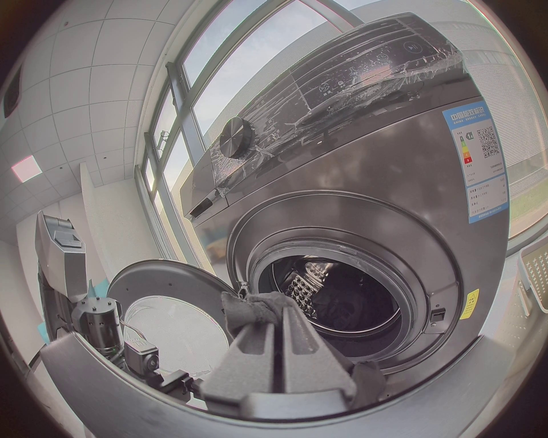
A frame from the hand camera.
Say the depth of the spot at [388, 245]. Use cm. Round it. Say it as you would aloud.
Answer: Fourteen centimetres.
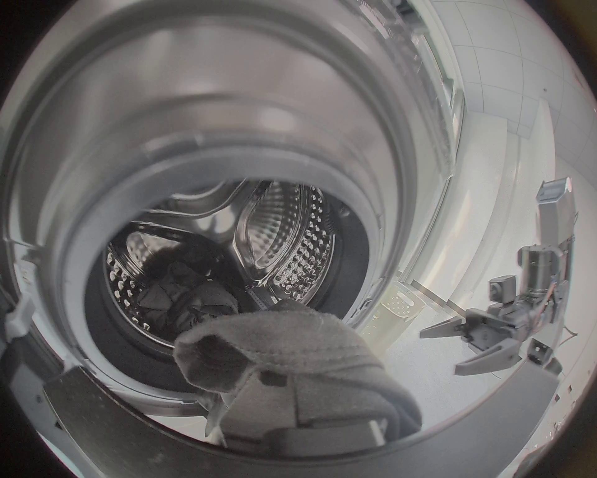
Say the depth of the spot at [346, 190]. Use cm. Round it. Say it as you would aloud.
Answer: Ten centimetres.
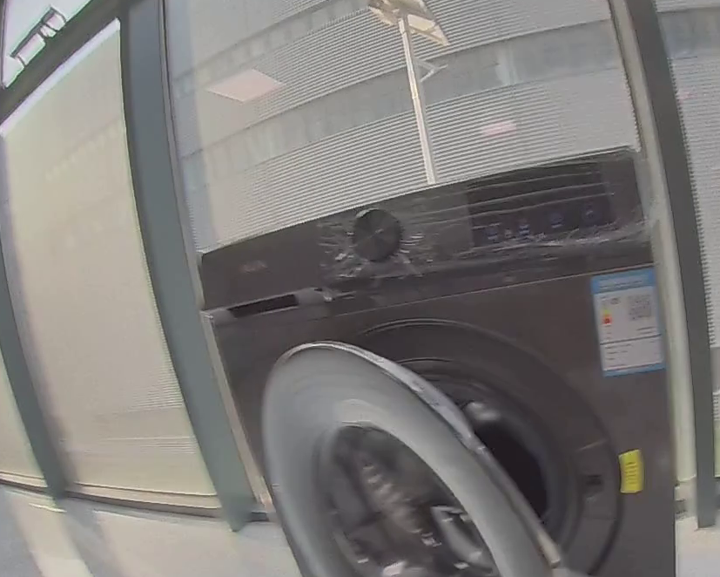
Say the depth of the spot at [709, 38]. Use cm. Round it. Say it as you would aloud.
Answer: Seventy-three centimetres.
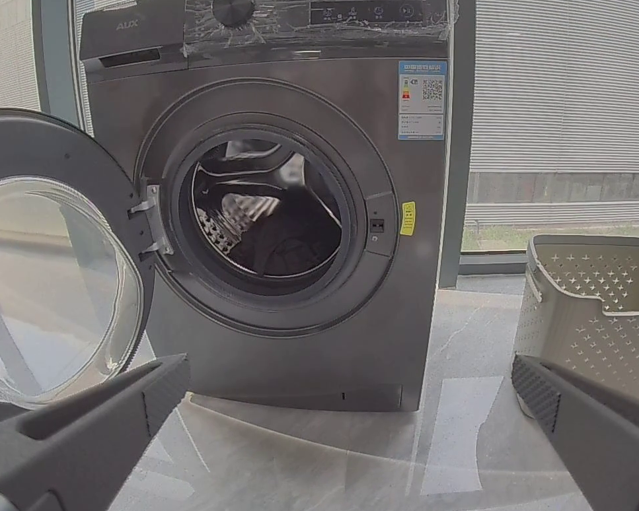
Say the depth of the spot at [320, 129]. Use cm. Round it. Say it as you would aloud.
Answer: Forty-six centimetres.
